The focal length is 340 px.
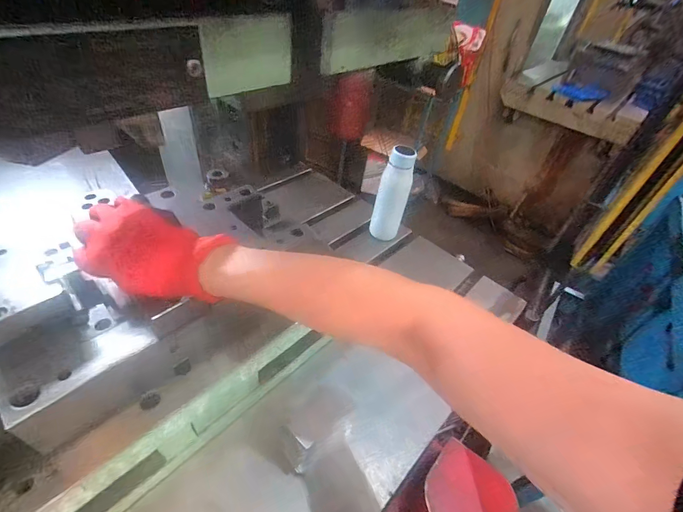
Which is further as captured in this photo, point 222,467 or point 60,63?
point 222,467

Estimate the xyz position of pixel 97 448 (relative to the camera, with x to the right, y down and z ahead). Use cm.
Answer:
(-25.2, 19.8, 35.1)

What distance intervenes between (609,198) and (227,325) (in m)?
0.702

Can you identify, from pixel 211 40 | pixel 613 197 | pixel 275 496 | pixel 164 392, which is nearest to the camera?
pixel 211 40

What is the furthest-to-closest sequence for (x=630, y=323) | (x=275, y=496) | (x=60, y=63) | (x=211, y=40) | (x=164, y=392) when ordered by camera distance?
1. (x=630, y=323)
2. (x=275, y=496)
3. (x=164, y=392)
4. (x=211, y=40)
5. (x=60, y=63)

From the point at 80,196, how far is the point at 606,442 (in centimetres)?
118.5

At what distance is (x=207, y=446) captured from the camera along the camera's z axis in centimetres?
47.6

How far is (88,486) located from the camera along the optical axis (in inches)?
13.27

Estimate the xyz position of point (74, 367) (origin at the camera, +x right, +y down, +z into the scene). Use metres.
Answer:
(-0.263, 0.109, 0.334)

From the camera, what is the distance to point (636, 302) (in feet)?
2.875

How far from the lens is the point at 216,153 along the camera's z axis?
3.140ft

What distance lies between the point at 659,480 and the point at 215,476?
1.534 ft

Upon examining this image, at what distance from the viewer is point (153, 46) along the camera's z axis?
0.574ft

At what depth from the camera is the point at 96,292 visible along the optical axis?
384mm

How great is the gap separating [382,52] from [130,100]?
21.2 centimetres

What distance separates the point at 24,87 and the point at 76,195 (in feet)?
3.308

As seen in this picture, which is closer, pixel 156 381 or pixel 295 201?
pixel 156 381

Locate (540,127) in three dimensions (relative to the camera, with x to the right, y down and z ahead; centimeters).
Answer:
(116.1, -75.0, 198.5)

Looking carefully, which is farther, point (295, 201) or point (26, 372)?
point (295, 201)

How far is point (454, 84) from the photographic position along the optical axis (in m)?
2.133

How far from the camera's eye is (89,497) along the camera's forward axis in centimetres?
34.2

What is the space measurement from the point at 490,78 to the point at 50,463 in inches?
99.15

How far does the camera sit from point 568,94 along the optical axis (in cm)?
192.0
